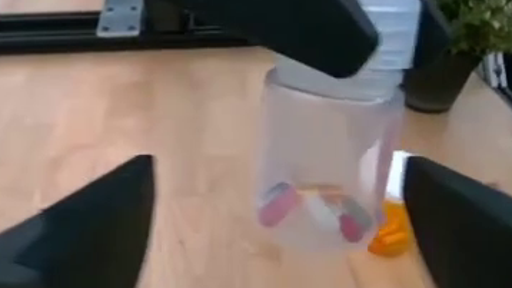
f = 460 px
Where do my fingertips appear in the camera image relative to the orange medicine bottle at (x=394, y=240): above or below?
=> Above.
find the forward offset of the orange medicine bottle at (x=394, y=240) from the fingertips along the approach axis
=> Approximately 181 mm.
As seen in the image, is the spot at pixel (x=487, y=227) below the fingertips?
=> Yes.
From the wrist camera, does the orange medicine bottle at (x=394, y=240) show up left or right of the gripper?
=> Right.
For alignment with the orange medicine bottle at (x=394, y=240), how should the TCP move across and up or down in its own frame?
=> 104 mm right; 150 mm down.
